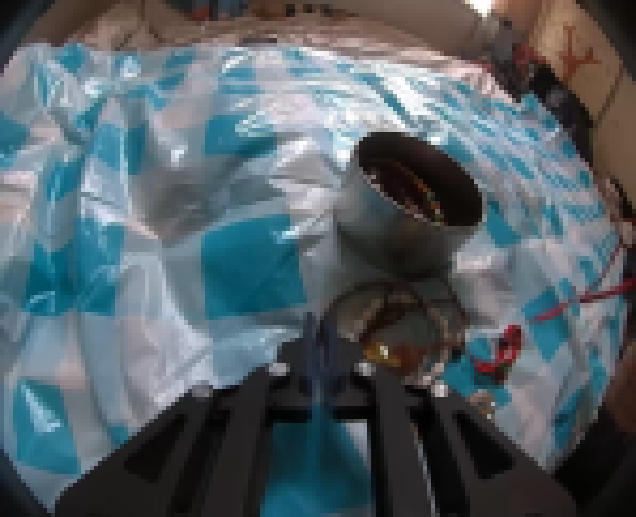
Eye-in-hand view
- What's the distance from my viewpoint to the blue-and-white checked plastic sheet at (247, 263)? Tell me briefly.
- Its depth is about 0.132 meters.
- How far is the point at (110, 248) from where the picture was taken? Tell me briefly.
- The point at (110, 248) sits about 0.102 meters away.
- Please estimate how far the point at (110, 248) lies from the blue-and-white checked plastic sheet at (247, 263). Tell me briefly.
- Roughly 0.084 meters.
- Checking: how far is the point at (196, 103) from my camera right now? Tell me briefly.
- Estimated at 0.188 meters.
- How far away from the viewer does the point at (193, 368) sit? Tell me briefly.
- Around 0.097 meters.
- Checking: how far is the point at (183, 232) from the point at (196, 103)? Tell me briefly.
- I'd say 0.153 meters.
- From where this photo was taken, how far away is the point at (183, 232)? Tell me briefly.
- Around 0.136 meters.
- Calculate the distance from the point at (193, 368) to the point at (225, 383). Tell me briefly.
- Looks like 0.017 meters.
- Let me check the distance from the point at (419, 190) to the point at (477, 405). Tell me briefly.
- Roughly 0.151 meters in a straight line.
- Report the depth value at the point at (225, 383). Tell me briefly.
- Roughly 0.098 meters.
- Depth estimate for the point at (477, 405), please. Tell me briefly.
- About 0.102 meters.
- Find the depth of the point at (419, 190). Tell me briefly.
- I'd estimate 0.164 meters.
